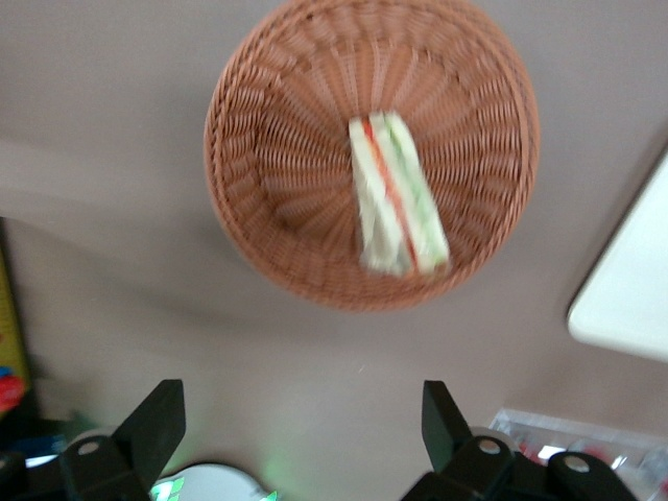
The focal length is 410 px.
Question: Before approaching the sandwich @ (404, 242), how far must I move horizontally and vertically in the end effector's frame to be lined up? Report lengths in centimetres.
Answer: Right: 6.5cm, up: 3.7cm.

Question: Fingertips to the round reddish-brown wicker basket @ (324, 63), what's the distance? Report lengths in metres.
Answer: Approximately 0.298m.

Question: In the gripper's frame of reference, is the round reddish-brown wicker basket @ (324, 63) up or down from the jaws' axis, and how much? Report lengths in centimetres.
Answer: Up: 18.9cm.

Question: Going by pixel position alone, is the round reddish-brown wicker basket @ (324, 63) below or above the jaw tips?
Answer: Above.

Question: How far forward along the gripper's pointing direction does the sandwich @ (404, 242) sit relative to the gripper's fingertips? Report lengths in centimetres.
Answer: Approximately 15.8cm.

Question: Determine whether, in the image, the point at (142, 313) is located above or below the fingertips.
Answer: Above.

